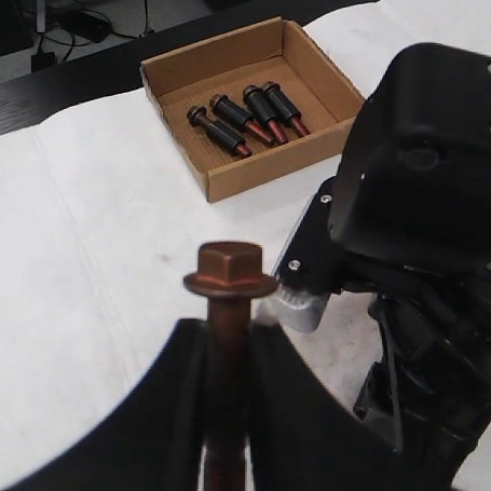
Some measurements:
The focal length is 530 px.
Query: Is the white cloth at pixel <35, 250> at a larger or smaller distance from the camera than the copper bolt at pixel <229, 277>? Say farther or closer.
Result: farther
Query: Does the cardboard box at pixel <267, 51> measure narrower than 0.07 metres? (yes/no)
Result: no
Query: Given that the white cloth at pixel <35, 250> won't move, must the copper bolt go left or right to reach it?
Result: left
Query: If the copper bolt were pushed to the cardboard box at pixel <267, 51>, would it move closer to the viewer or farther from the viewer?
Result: farther
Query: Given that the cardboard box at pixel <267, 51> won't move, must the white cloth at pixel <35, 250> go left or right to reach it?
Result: right
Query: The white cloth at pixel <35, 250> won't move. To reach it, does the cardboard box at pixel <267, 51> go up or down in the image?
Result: down
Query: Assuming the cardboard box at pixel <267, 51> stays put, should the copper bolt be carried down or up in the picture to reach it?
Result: up
